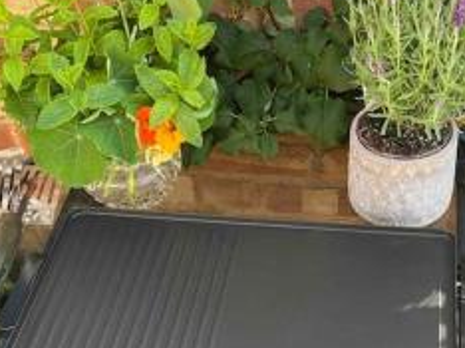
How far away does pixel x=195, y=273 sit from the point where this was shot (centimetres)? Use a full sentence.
Pixel x=195, y=273 appears at a camera distance of 155 cm.

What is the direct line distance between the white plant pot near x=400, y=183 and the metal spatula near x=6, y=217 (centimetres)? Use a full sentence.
In the real scene, the white plant pot near x=400, y=183 and the metal spatula near x=6, y=217 are separated by 51 cm, point to point.

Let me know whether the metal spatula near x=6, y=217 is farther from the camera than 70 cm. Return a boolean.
True

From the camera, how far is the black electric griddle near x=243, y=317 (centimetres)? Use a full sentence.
The depth at the black electric griddle near x=243, y=317 is 150 cm.

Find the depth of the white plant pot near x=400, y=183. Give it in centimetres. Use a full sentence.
From the viewpoint of this photo, the white plant pot near x=400, y=183 is 158 cm away.

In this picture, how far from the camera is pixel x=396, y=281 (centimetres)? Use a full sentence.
The range from the camera to pixel x=396, y=281 is 152 cm.

